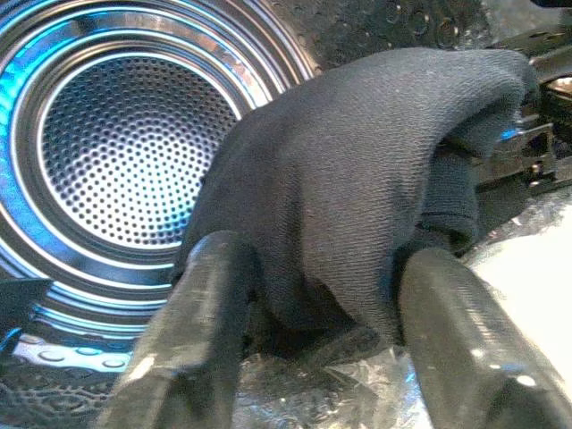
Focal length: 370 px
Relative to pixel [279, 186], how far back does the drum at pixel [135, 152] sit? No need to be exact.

about 47 cm

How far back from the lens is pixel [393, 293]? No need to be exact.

about 9 cm

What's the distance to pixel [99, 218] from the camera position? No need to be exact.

about 56 cm

